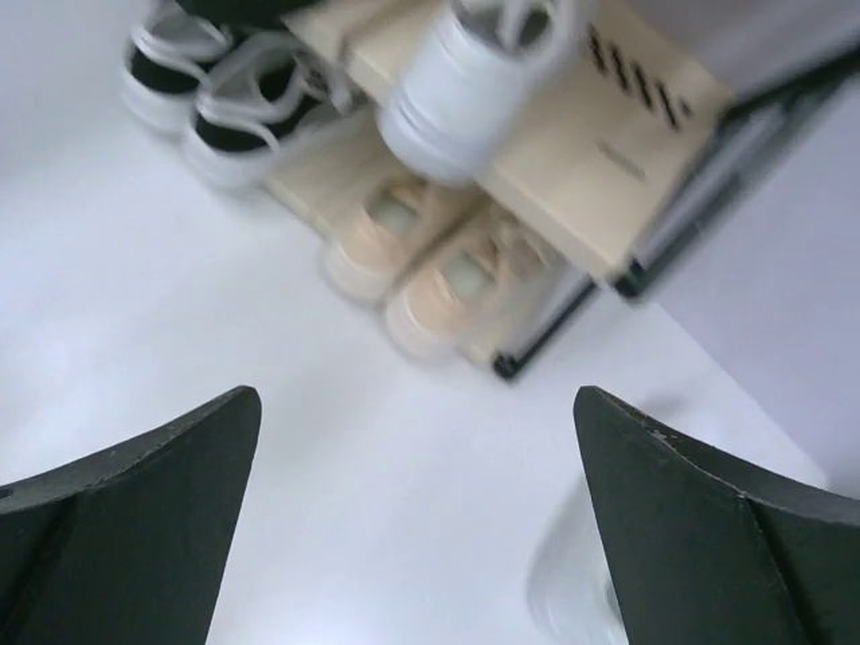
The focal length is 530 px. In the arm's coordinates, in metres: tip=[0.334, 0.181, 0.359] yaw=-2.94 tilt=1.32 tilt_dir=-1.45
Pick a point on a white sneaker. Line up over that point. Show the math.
White sneaker: at (488, 53)
Spot straight below the gripper: (299, 513)
Offset right in the image ≈ 0.041 m
Offset up in the image ≈ 0.184 m
Image right, in the arm's axes = (cos(yaw), sin(yaw)) = (cos(-2.94), sin(-2.94)) = (-0.980, -0.200)
Image up, in the arm's axes = (-sin(yaw), cos(yaw)) = (0.200, -0.980)
Move = offset right × image right + offset up × image up = 0.041 × (-0.980, -0.200) + 0.184 × (0.200, -0.980) = (-0.003, -0.189) m
New position = tip + move = (0.334, 0.181) + (-0.003, -0.189) = (0.331, -0.008) m
Distance to move = √((-0.003)² + (-0.189)²) = 0.189 m
Lined up already (within 0.02 m)? 0.189 ≥ 0.02, so no
